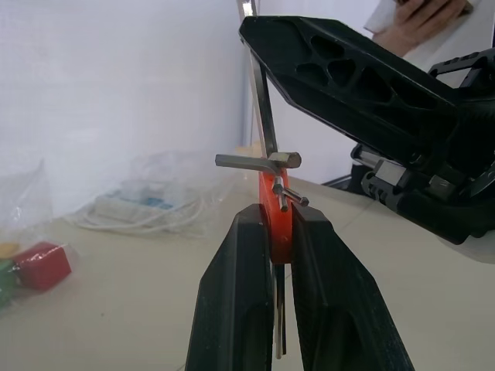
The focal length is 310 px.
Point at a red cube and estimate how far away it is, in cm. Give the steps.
Pixel: (43, 266)
Edges: (33, 246), (52, 286)
Apparent size = √((52 - 33)² + (286 - 246)²) = 44 px
Physical size ≈ 5.5 cm
Distance from the camera = focal length · physical size / apparent size = 310 · 5.5 / 44 = 38.8 cm
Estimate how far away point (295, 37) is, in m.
0.084
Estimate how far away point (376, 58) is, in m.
0.082
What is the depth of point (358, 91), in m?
0.084
